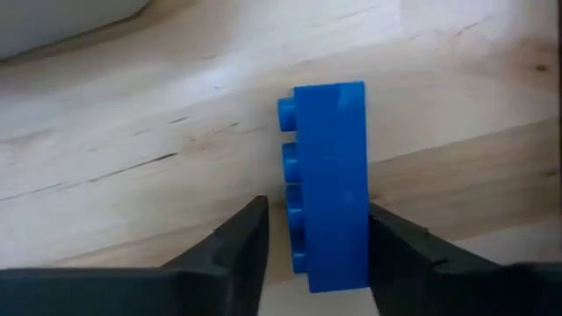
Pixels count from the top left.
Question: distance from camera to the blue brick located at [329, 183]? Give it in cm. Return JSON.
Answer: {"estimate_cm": 8.5}

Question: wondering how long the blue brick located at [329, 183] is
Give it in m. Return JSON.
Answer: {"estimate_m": 0.064}

